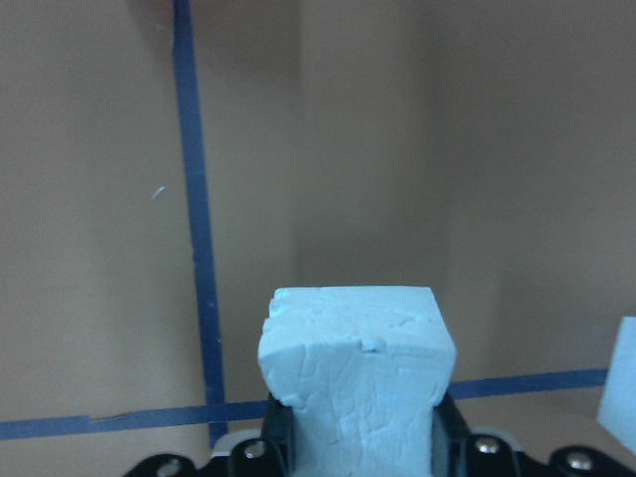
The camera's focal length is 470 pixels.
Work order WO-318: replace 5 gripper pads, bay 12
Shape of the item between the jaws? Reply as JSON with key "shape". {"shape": "rectangular block"}
How far away does point [289, 110] sit from the point where this was shot? Roughly is fine. Answer in a sentence. Measured from the camera, point [289, 110] is 22cm away.
quick q: the held block at pixel [357, 369] farther from cam than point [485, 224]? (yes/no) no
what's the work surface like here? It's a plain brownish-grey surface marked with crossing strips of dark blue tape.
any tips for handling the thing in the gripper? Grip it gently, since its surface looks soft enough to dent or chip.
So how far away from us is point [327, 59] in this picture? Roughly is fine. Answer in a sentence. The distance from the camera to point [327, 59] is 21cm.
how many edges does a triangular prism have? 9 edges
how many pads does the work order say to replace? 5 gripper pads
